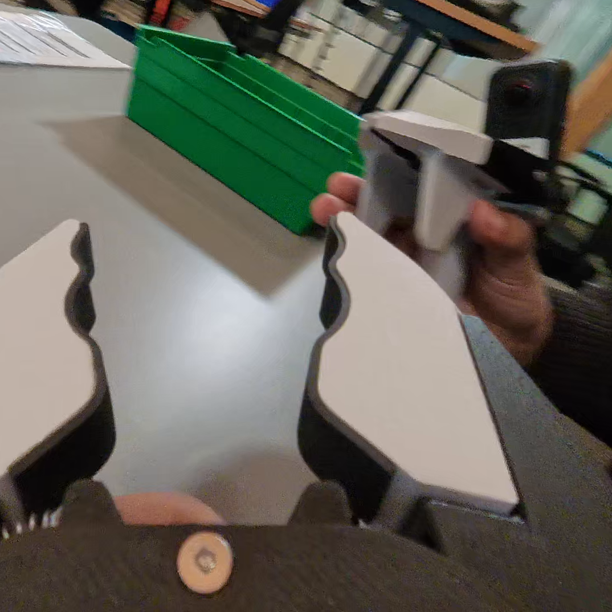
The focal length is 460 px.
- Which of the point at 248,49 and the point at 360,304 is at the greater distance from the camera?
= point at 248,49
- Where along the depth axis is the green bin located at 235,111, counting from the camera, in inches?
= 17.4
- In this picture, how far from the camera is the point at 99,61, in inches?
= 23.8
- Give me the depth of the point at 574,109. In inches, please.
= 103.3
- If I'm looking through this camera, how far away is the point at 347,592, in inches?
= 2.1
